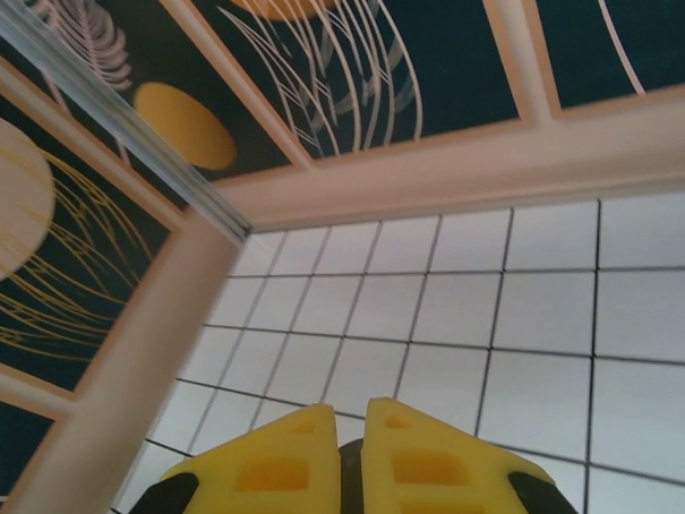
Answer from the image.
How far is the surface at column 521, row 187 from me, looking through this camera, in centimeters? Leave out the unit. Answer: 59
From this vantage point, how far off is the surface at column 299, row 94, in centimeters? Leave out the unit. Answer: 59
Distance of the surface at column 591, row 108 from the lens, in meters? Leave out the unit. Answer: 0.47
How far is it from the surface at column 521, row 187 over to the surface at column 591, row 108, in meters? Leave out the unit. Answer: 0.14
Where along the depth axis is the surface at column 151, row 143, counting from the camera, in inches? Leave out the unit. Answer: 30
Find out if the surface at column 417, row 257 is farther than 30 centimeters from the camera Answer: Yes
